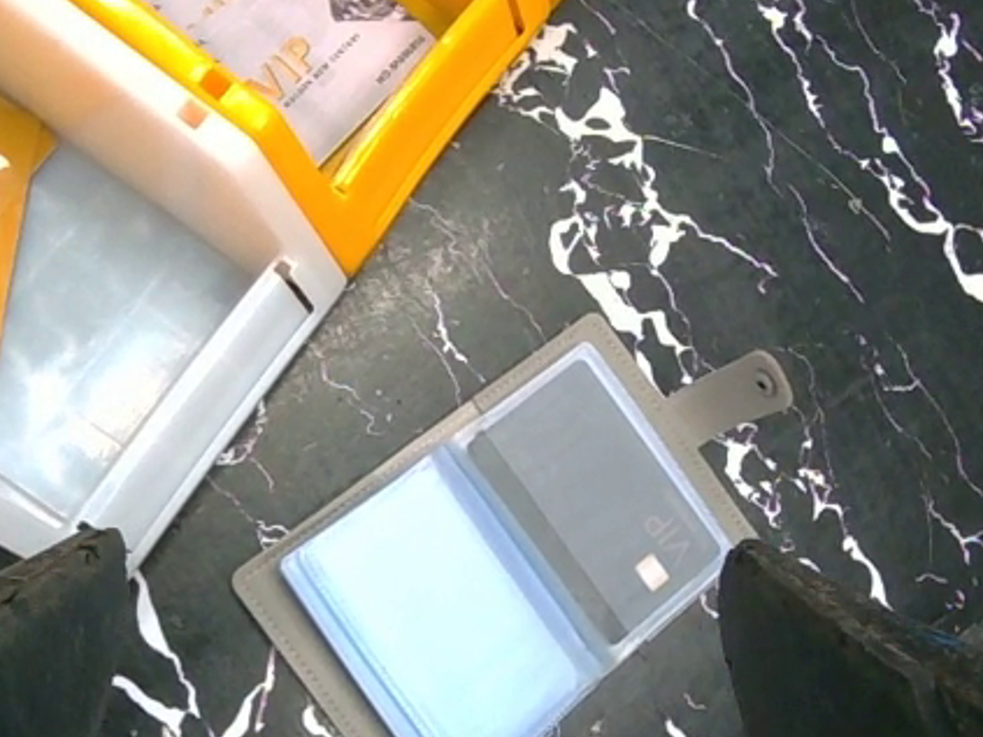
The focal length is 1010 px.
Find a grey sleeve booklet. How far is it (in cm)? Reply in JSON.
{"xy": [524, 542], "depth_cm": 33.6}
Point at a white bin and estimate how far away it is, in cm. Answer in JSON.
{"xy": [175, 268], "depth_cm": 32.4}
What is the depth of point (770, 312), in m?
0.380
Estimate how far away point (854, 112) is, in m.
0.400
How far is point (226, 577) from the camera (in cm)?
32.2
